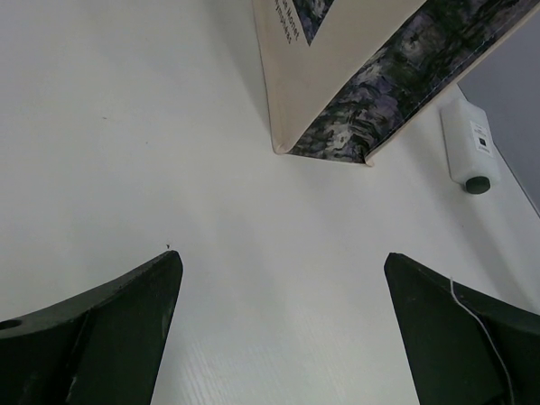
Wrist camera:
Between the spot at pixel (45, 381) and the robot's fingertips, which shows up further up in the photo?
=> the robot's fingertips
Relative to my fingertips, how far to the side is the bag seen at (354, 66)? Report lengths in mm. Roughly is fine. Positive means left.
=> -61
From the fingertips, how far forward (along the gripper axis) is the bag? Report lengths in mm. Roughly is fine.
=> 241
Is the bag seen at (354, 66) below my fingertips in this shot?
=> no
